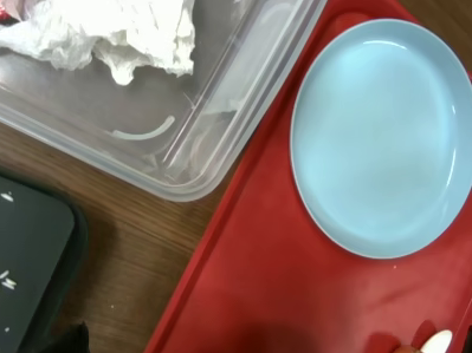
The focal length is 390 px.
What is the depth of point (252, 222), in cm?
28.3
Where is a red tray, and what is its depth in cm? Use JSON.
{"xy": [290, 308], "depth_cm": 30.5}
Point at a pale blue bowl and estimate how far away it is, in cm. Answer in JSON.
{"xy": [387, 118], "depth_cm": 31.7}
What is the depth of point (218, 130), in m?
0.260
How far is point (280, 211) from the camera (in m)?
0.291
